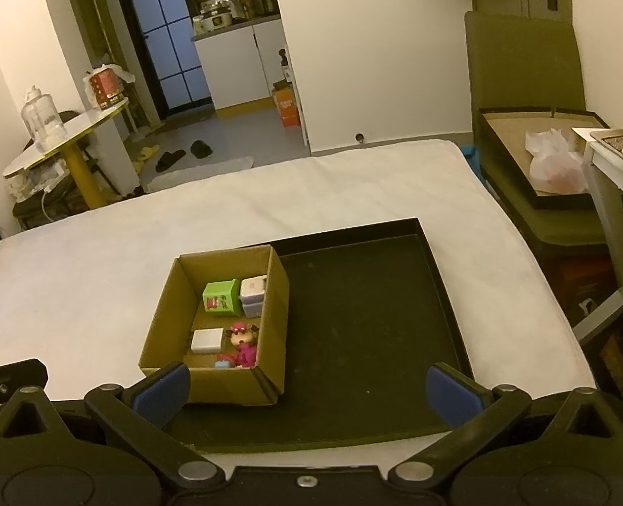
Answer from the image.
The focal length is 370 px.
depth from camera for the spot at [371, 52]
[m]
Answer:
1.538 m
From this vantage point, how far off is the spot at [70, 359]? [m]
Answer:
0.539 m
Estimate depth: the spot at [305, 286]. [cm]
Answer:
56.7 cm
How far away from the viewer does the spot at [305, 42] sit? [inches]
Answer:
59.3 in
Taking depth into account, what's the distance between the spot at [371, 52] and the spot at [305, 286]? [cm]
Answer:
142.0 cm
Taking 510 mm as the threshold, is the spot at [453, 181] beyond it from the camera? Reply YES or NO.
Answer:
YES
